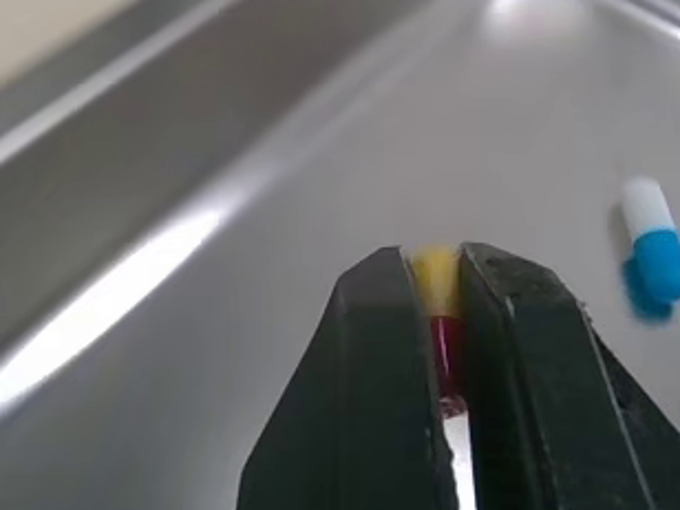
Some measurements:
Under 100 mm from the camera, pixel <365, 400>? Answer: Yes
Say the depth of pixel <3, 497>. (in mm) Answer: 120
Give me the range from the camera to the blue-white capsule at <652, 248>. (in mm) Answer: 139
